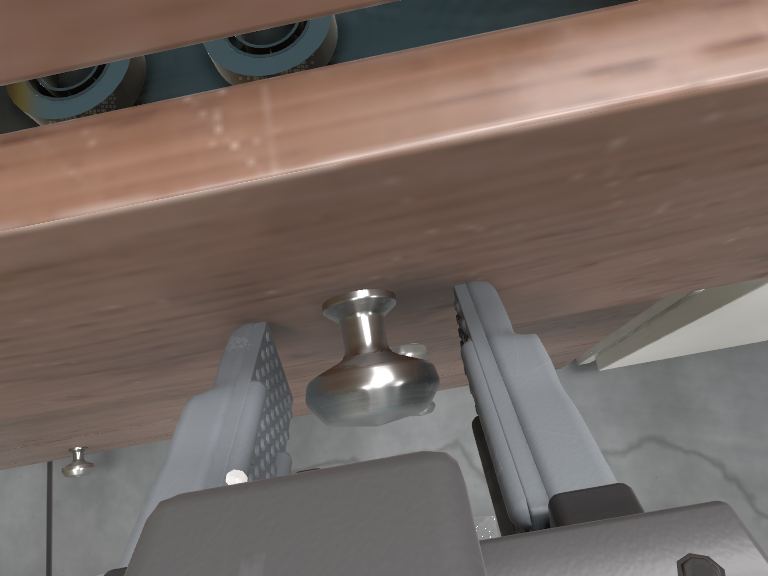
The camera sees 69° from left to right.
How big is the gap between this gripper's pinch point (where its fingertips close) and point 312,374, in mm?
296

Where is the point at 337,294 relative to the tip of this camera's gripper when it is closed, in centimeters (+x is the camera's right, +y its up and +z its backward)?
(-0.8, 1.4, 1.6)

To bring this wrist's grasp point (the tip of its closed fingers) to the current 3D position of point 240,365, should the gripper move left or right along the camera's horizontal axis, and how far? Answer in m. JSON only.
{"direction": "left", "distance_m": 0.030}

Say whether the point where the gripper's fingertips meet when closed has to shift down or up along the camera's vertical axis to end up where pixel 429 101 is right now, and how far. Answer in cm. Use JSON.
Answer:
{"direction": "up", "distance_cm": 4.3}

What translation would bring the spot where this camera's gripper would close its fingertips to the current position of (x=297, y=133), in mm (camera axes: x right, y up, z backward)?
(-9, 39, 74)

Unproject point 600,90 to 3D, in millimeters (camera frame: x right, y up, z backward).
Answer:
(31, 28, -81)

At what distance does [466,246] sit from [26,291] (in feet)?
0.290

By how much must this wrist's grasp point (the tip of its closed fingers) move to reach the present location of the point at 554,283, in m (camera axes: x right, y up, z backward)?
(0.055, 0.017, -0.010)

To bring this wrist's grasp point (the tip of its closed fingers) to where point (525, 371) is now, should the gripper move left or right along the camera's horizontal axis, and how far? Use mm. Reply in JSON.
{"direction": "right", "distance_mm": 32}

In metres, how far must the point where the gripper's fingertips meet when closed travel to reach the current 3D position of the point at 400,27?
0.137

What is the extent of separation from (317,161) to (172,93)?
0.172 meters

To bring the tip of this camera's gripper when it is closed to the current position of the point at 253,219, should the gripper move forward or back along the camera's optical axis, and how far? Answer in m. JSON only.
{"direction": "back", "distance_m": 0.064}

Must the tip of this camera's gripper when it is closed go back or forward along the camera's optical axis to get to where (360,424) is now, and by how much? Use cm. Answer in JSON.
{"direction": "back", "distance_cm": 2.0}

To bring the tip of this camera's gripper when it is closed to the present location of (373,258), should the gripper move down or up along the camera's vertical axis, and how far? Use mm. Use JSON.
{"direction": "up", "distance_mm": 22}

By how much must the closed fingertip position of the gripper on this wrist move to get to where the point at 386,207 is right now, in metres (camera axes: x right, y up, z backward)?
(0.005, 0.030, 0.060)

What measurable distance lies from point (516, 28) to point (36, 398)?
0.199 m

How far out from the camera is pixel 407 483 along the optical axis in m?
0.051

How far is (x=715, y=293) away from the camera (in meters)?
0.397

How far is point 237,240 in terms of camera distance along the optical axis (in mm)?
100

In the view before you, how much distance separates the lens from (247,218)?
9.3 centimetres
